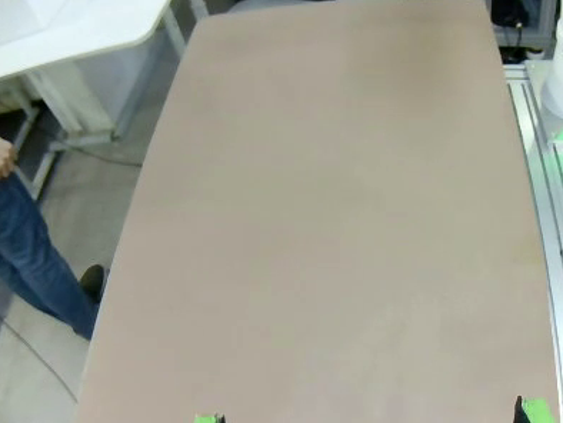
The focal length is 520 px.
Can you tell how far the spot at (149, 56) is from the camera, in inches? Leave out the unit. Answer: 100.5
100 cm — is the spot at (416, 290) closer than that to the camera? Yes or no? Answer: yes
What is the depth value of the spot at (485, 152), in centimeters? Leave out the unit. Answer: 71.9
